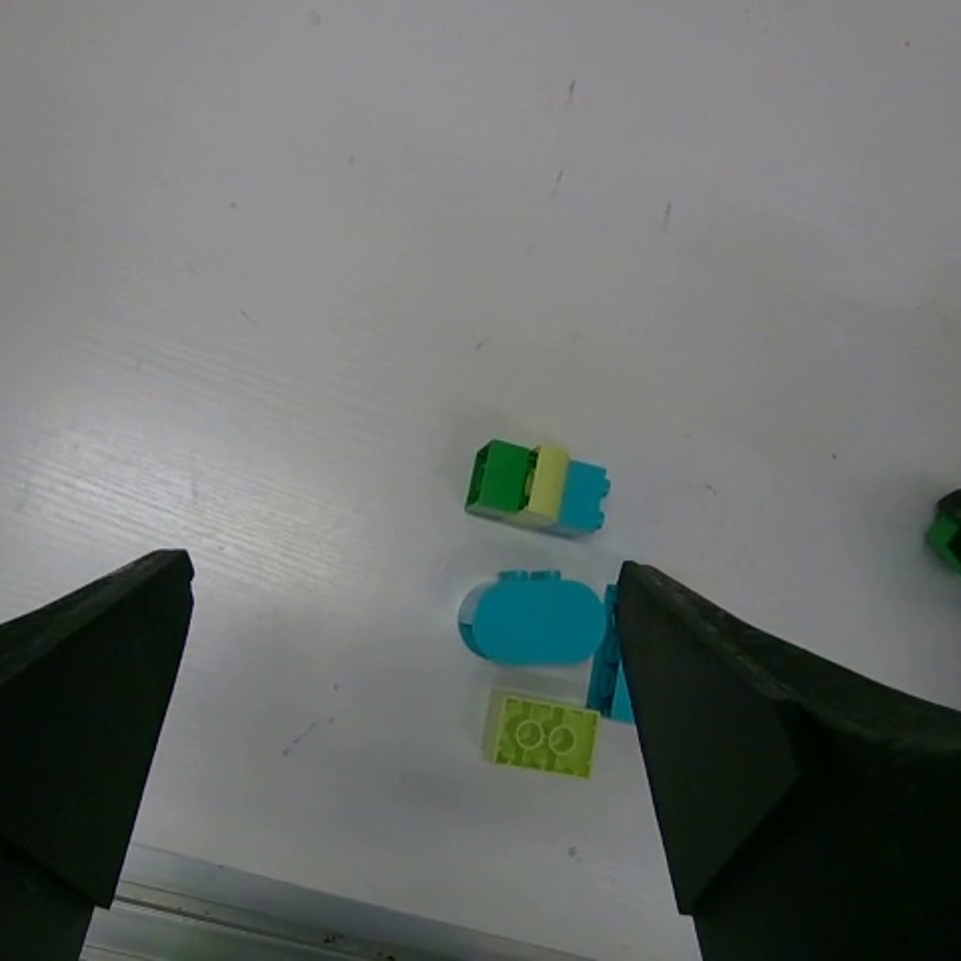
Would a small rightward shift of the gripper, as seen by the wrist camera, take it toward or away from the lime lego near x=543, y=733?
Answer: Toward
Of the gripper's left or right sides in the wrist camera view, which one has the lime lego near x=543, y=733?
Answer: Right
